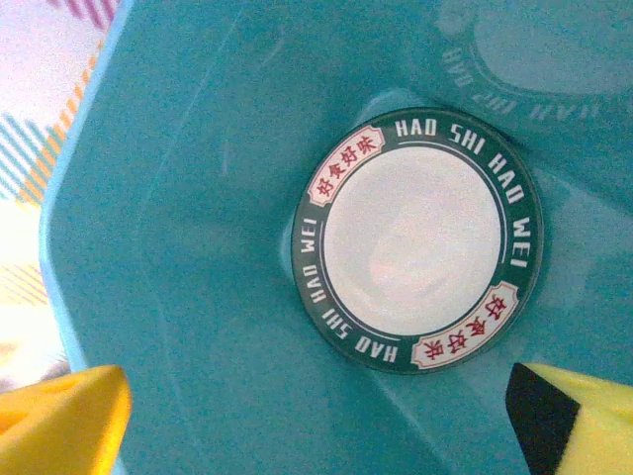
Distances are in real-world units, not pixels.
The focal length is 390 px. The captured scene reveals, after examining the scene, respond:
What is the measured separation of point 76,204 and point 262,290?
0.138 m

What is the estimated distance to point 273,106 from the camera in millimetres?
266

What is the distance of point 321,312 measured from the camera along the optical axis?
297 mm

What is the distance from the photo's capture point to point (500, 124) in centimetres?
22.8

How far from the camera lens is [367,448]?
0.224 meters

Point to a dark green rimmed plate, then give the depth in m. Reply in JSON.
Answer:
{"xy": [420, 242], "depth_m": 0.257}

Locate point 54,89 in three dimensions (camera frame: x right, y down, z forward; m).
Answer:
(-0.174, -0.101, 0.260)

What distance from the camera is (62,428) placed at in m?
0.071

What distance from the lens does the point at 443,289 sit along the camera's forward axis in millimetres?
245

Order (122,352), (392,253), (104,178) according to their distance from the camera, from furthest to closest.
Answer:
(392,253) → (104,178) → (122,352)

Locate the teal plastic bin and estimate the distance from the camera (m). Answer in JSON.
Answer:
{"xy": [178, 218], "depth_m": 0.267}

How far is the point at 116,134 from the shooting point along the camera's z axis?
0.214m

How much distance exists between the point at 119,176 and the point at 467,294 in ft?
0.726

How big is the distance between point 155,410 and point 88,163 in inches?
5.40

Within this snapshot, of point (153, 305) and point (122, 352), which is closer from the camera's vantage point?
point (122, 352)

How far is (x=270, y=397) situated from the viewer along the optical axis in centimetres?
21.7

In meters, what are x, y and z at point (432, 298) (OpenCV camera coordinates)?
(0.077, 0.038, 0.248)

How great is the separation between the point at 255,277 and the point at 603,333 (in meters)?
0.225

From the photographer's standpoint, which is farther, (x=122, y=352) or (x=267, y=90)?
(x=267, y=90)
